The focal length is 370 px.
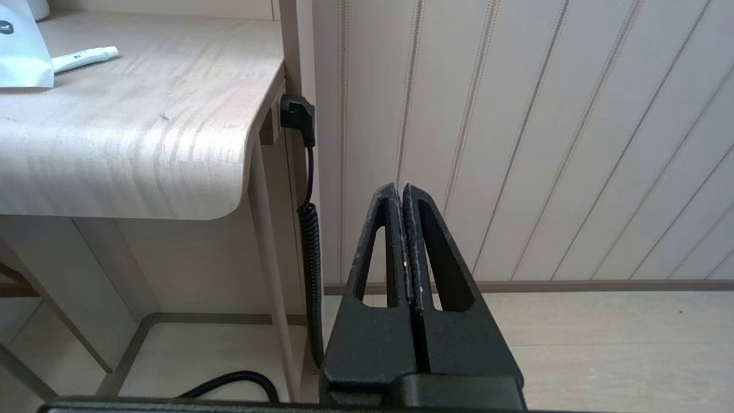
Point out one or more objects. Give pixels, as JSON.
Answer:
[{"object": "small white tube", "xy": [85, 57]}]

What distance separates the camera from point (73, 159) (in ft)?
0.797

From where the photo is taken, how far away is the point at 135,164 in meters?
0.245
